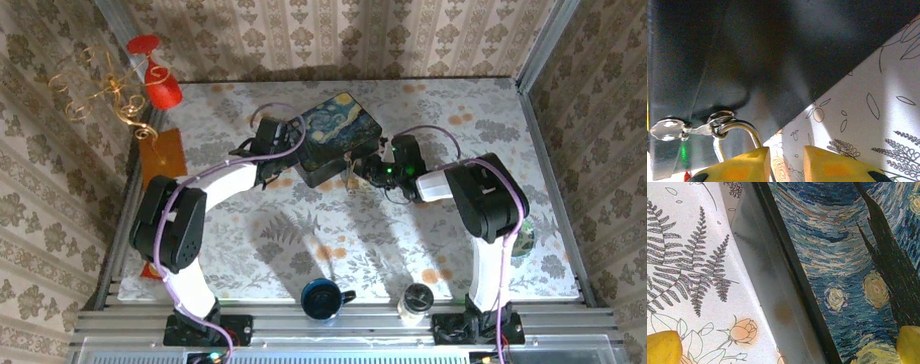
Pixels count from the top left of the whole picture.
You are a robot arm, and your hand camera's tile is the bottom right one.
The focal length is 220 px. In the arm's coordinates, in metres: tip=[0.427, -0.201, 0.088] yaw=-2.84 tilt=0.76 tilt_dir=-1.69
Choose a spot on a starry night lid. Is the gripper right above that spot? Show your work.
Starry night lid: pixel (866, 237)
Where the gripper would land: (753, 328)
Gap right in the image ≈ 0.032 m
Gap up in the image ≈ 0.043 m
Image right, in the arm's axes = (cos(yaw), sin(yaw)) = (cos(-2.84), sin(-2.84)) = (-0.955, -0.297)
Image up, in the arm's axes = (-sin(yaw), cos(yaw)) = (0.297, -0.955)
Move = gap right × image right + gap up × image up = 0.032 × (-0.955, -0.297) + 0.043 × (0.297, -0.955) = (-0.018, -0.051) m
New position = tip + move = (0.427, -0.201) + (-0.018, -0.051) = (0.409, -0.252) m
Distance to move = √((-0.018)² + (-0.051)²) = 0.054 m
Lined up (within 0.02 m)? 0.054 ≥ 0.02, so no
